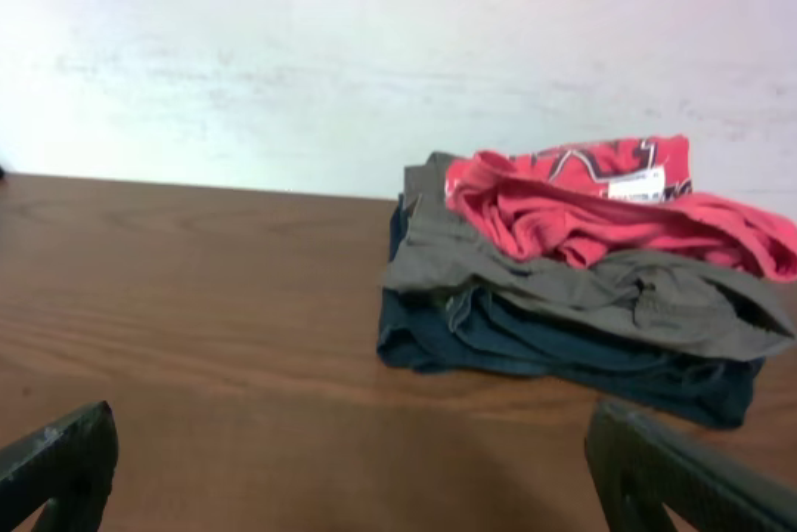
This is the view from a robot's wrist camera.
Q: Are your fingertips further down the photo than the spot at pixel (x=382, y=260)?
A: yes
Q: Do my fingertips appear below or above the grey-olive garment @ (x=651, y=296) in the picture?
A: below
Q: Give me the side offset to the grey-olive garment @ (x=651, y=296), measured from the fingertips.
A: 7.4 inches to the right
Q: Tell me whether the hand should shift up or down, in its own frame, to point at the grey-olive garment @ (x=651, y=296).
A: down
